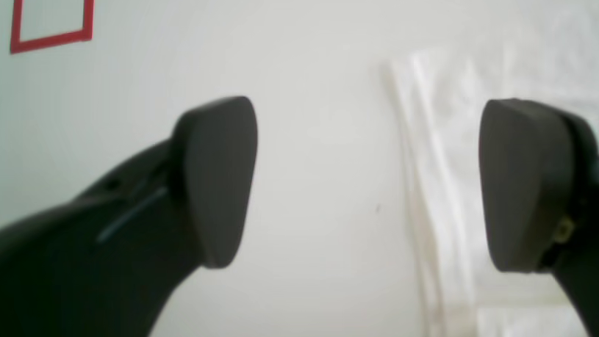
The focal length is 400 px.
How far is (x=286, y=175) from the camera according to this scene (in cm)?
28.4

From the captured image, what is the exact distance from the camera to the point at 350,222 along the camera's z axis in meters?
0.259

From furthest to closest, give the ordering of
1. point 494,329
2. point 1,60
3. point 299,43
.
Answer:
point 1,60, point 299,43, point 494,329

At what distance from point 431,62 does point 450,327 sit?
0.166 m

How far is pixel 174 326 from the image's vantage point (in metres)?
0.302

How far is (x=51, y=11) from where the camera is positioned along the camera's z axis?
1.342 feet

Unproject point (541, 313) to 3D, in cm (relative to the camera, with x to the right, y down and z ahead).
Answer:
(13.5, 8.2, 20.5)

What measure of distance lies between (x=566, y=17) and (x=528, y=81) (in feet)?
0.157

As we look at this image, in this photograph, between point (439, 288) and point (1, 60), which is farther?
point (1, 60)

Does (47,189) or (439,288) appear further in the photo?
(47,189)

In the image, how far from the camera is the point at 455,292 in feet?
0.739

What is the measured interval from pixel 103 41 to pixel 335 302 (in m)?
0.296

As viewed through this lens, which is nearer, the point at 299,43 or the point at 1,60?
the point at 299,43

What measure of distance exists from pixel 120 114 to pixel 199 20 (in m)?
0.100

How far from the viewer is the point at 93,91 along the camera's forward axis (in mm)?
370

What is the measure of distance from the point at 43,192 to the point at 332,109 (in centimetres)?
25.5

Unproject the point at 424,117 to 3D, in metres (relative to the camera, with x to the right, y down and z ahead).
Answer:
(0.081, -0.033, 0.248)

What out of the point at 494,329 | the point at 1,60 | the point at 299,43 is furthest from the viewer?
the point at 1,60

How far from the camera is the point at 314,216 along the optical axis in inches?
10.64

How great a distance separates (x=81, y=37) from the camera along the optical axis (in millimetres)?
392

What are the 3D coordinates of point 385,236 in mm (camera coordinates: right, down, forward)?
(55, 43, 248)

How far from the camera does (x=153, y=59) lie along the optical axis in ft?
1.147

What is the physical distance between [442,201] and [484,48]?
10.2cm
